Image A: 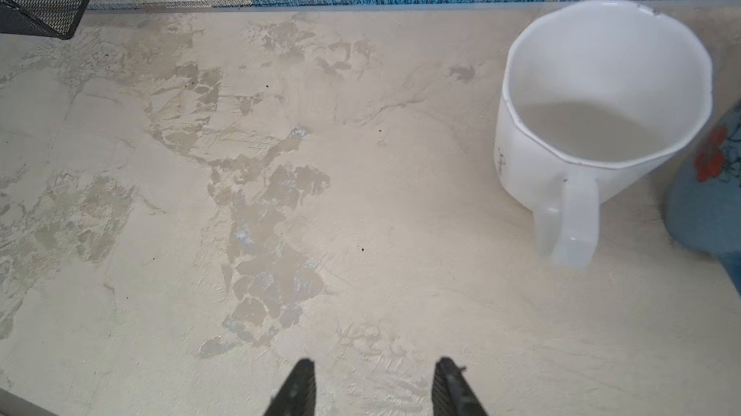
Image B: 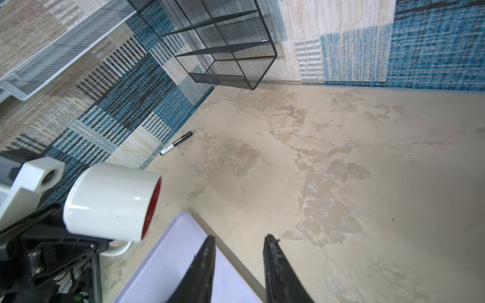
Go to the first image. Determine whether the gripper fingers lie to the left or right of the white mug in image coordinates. Left
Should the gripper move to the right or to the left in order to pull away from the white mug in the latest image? Right
